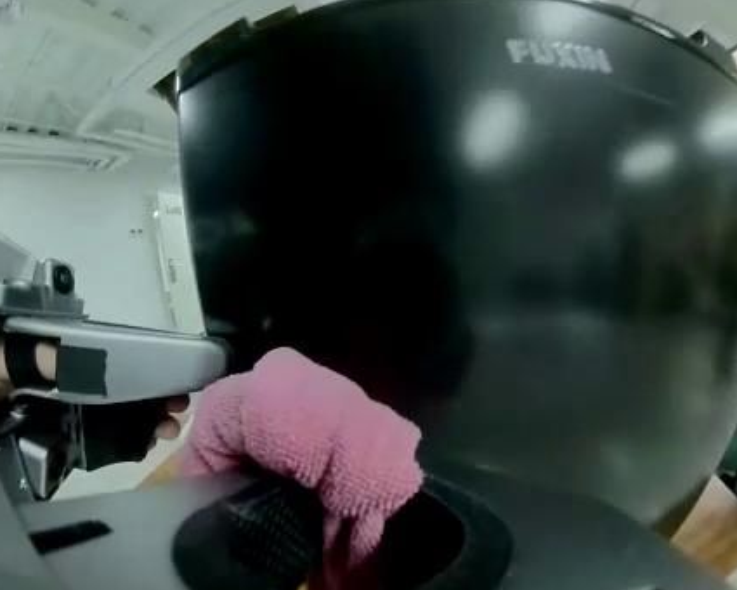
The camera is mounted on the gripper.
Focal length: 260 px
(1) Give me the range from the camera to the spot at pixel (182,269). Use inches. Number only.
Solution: 121.1
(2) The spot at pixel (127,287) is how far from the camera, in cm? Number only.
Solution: 234.8
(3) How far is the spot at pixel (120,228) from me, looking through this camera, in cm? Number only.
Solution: 226.6
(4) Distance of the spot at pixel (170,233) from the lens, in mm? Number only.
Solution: 2918
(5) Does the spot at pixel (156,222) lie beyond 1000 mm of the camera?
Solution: yes
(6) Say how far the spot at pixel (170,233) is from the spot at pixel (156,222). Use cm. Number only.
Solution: 23.4
